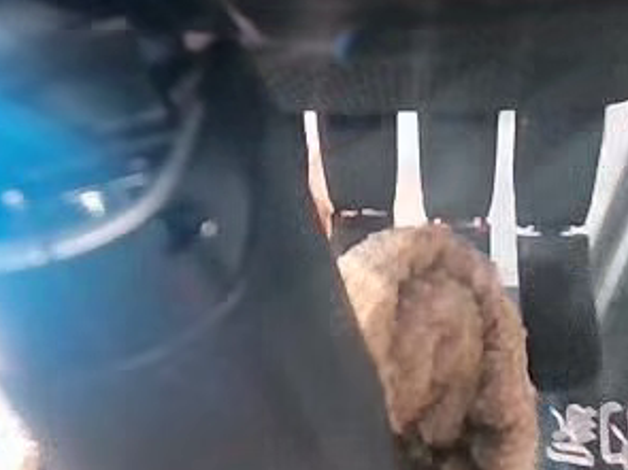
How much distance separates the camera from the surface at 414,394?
I'd estimate 88 mm.
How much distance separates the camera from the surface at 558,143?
I'd estimate 110 mm.
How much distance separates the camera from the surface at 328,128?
I'd estimate 122 mm.
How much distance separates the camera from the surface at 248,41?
I'd estimate 60 mm.
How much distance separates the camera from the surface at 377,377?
I'd estimate 80 mm.
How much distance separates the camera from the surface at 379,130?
I'd estimate 124 mm.
